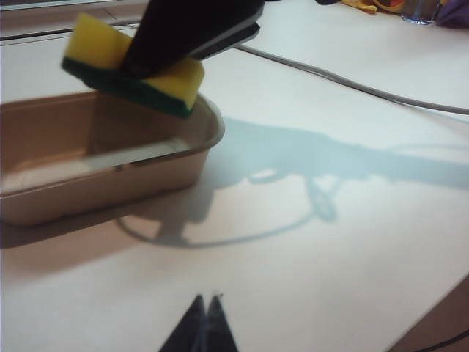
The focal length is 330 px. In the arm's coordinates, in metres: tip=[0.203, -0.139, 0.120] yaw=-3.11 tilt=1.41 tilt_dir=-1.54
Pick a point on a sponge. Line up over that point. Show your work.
Sponge: at (99, 48)
Going straight down, the gripper lands: below the picture
Gap right in the picture ≈ -0.066 m
Gap up in the picture ≈ 0.122 m
Picture right, in the arm's axes = (cos(yaw), sin(yaw)) = (cos(-3.11), sin(-3.11)) = (-1.000, -0.032)
Picture up, in the arm's axes = (-sin(yaw), cos(yaw)) = (0.032, -1.000)
Move = gap right × picture right + gap up × picture up = -0.066 × (-1.000, -0.032) + 0.122 × (0.032, -1.000) = (0.070, -0.120) m
Goal = tip + move = (0.203, -0.139) + (0.070, -0.120) = (0.273, -0.259) m
Length of the move = √(0.070² + (-0.120)²) = 0.139 m
Lined up before moving (within 0.02 m)? 0.139 ≥ 0.02, so no
